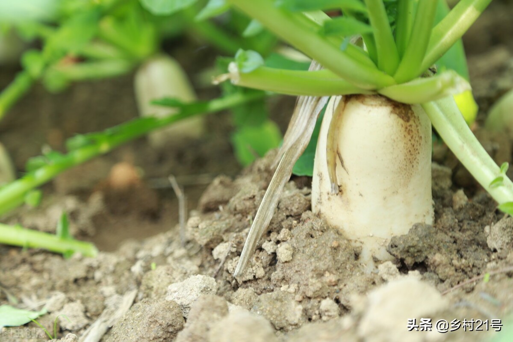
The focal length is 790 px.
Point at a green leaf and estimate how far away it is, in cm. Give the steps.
Pixel: (308, 151)
Endpoints: (300, 175), (325, 107)
Size in pixels = √((325 − 300)² + (175 − 107)²) = 72 px
Physical size ≈ 4.6 cm
Distance from the camera = focal length × physical size ÷ size in pixels = 790 × 4.6 ÷ 72 = 50.5 cm
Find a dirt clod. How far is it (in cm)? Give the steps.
Pixel: (190, 290)
Endpoints: (166, 300), (215, 280)
Size in pixels = √((215 − 166)² + (300 − 280)²) = 53 px
Physical size ≈ 3.0 cm
Distance from the camera = focal length × physical size ÷ size in pixels = 790 × 3.0 ÷ 53 = 44.7 cm
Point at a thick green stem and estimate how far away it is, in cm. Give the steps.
Pixel: (295, 81)
Endpoints: (229, 75), (371, 92)
Size in pixels = √((371 − 229)² + (92 − 75)²) = 143 px
Physical size ≈ 7.3 cm
Distance from the camera = focal length × physical size ÷ size in pixels = 790 × 7.3 ÷ 143 = 40.3 cm
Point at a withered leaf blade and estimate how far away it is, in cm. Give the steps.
Pixel: (282, 171)
Endpoints: (236, 277), (318, 66)
Size in pixels = √((318 − 236)² + (277 − 66)²) = 226 px
Physical size ≈ 13.1 cm
Distance from the camera = focal length × physical size ÷ size in pixels = 790 × 13.1 ÷ 226 = 45.8 cm
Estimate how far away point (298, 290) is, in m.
0.430
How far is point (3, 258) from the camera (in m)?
0.563
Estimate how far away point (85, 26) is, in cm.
64.3
